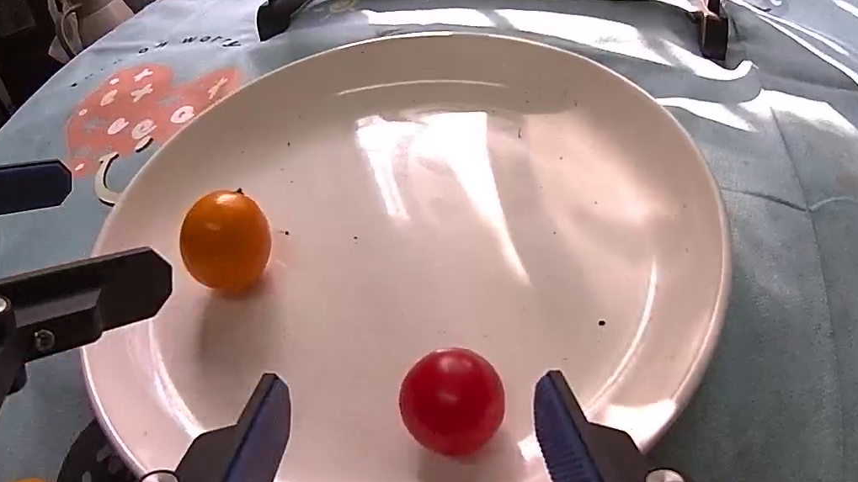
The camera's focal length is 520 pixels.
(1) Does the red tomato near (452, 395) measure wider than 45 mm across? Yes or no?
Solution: No.
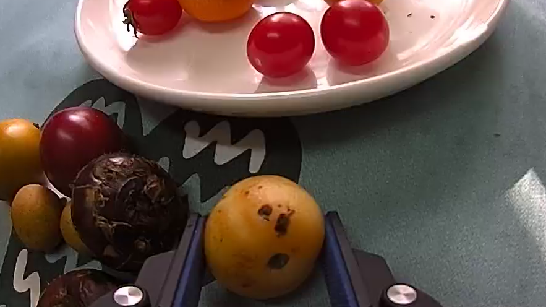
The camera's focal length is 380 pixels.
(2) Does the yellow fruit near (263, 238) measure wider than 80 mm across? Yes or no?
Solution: No.
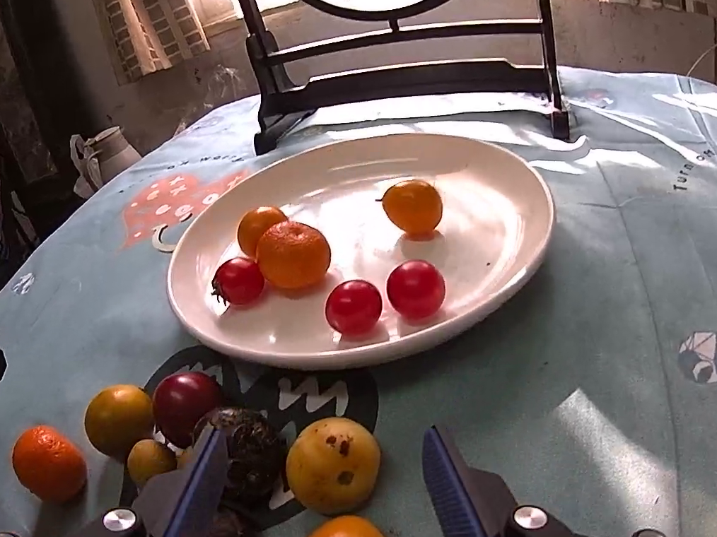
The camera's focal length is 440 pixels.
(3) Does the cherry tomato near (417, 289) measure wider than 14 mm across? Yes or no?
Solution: Yes.
